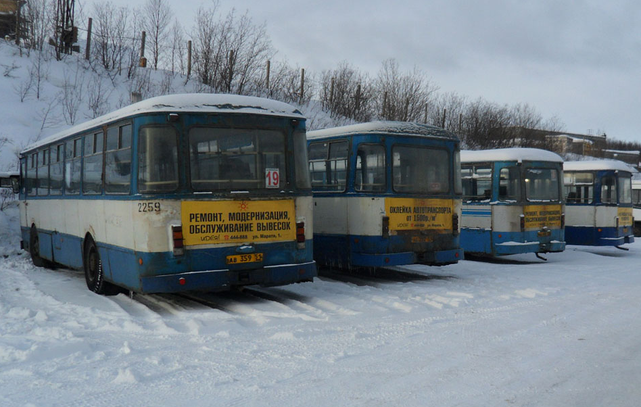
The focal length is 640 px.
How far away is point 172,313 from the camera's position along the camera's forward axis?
8.87m

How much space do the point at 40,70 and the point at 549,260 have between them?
2335 cm

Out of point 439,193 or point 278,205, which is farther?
point 439,193

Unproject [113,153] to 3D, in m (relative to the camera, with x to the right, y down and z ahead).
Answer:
(-3.08, -0.74, 9.47)

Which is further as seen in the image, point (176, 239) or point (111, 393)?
point (176, 239)

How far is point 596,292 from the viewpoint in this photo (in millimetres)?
10886

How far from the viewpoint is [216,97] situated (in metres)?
9.18

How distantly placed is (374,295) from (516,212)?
6.63m

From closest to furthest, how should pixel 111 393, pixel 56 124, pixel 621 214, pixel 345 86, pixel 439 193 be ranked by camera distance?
pixel 111 393
pixel 439 193
pixel 621 214
pixel 56 124
pixel 345 86

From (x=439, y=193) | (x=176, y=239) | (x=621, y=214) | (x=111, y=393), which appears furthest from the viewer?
(x=621, y=214)

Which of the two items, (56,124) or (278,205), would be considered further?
(56,124)

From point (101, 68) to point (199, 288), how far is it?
26.4m

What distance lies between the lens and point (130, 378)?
565 centimetres

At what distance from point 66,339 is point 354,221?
6.30 meters

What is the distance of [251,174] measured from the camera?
9.19 meters

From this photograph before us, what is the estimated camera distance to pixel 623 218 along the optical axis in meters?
19.3

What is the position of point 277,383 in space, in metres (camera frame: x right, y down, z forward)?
(-0.38, 1.58, 5.56)

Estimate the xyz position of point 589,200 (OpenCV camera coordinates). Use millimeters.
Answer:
(8094, -91, 19243)

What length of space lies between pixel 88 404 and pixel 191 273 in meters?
3.72

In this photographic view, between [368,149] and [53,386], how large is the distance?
7.85 meters

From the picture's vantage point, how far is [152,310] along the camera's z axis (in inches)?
358

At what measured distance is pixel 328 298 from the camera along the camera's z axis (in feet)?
33.0

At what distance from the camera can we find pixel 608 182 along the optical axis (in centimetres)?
1916
